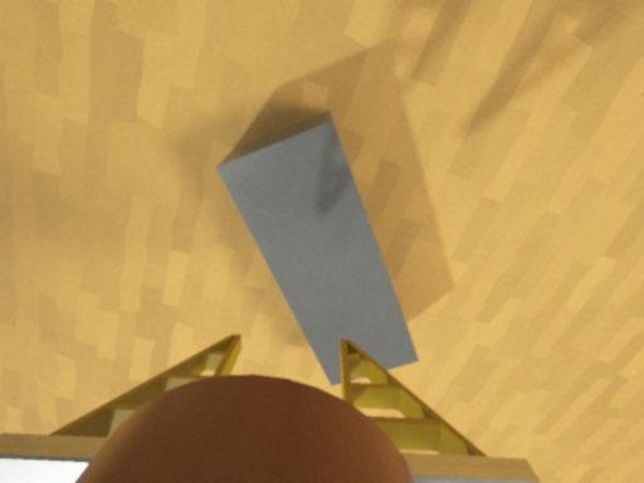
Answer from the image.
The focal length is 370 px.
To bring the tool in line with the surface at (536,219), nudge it right.
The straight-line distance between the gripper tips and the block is four centimetres.
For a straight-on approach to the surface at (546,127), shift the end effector eleven centimetres right and seven centimetres up.
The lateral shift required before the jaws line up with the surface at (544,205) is eleven centimetres right.
